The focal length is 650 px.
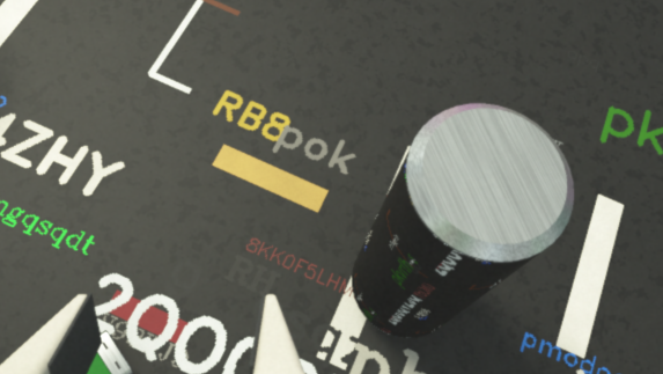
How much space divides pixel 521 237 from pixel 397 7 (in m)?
0.231

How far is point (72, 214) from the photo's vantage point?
315 millimetres

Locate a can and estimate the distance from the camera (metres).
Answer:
[461,218], 0.189 metres

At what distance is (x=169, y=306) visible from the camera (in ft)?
0.994

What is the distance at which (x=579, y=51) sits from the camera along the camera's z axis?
38.6cm

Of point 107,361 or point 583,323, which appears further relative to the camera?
point 583,323

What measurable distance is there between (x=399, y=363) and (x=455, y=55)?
0.586 ft

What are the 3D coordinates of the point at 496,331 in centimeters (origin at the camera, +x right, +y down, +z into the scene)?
(8.0, 7.0, 31.5)

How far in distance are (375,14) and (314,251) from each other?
0.150 meters

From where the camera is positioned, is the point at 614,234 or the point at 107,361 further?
the point at 614,234

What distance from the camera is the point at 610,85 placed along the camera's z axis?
1.244ft

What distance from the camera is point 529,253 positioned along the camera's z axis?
19.0cm

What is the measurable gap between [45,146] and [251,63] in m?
0.115

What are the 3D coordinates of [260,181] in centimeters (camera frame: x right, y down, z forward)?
(-3.6, -0.3, 33.2)

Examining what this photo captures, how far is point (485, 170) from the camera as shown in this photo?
0.196 m

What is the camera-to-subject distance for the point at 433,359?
1.004 ft

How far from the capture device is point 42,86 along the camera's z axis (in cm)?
34.0
